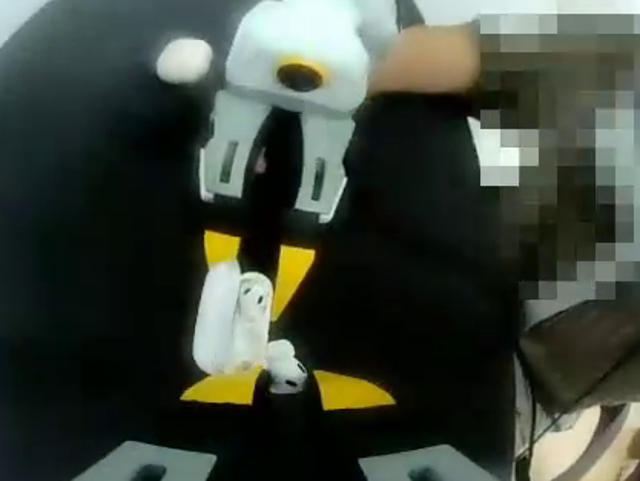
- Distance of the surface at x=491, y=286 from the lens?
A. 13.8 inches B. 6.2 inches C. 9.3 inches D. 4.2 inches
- C
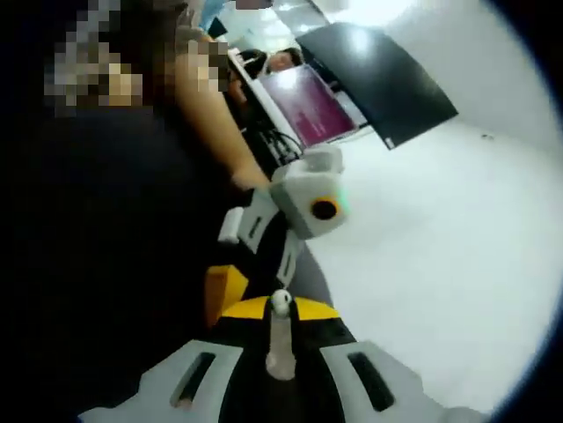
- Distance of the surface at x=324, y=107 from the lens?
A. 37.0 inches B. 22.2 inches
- B
